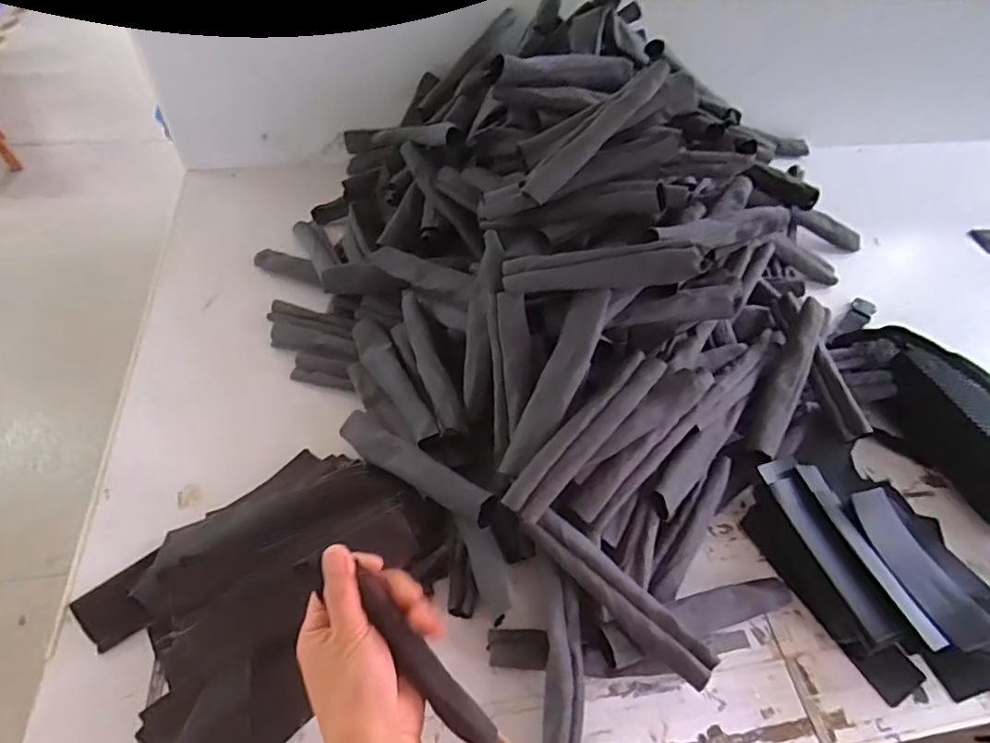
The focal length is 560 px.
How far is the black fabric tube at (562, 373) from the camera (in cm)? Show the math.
Edge pixels: (599, 289), (515, 477)
Real span ≈ 18.7 cm
Span in pixels = √((599 - 515)² + (477 - 289)²) = 206 px
Depth = focal length · real span / span in pixels = 560 · 18.7 / 206 = 50.8 cm
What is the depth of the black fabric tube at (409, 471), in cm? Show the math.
Edge pixels: (344, 422), (480, 511)
Real span ≈ 15.5 cm
Span in pixels = √((480 - 344)² + (511 - 422)²) = 163 px
Depth = focal length · real span / span in pixels = 560 · 15.5 / 163 = 53.3 cm
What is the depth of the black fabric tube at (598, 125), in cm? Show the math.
Edge pixels: (664, 62), (529, 198)
Real span ≈ 18.1 cm
Span in pixels = √((664 - 529)² + (198 - 62)²) = 192 px
Depth = focal length · real span / span in pixels = 560 · 18.1 / 192 = 52.8 cm
